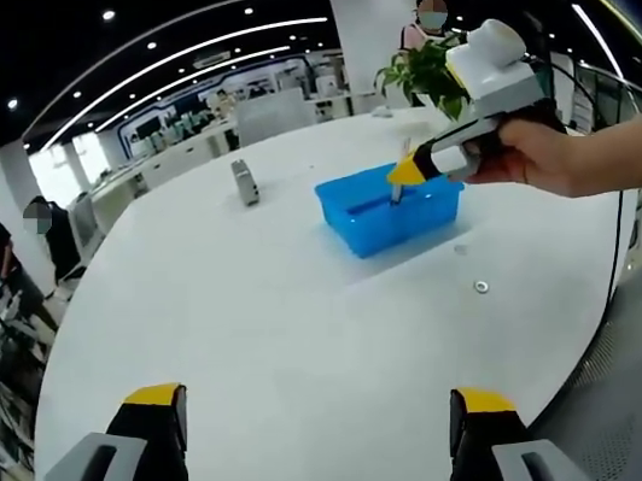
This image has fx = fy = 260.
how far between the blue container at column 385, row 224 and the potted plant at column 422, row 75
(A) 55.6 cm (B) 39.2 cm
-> A
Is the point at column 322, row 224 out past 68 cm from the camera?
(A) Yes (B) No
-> B
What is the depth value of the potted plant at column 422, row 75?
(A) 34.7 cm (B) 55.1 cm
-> B
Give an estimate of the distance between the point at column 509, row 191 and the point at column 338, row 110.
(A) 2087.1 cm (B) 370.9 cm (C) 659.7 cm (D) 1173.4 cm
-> B
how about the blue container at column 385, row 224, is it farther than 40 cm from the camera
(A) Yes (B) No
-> B
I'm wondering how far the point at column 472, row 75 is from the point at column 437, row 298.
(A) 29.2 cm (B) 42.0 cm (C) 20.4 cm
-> C
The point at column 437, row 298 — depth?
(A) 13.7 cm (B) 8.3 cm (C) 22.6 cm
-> C
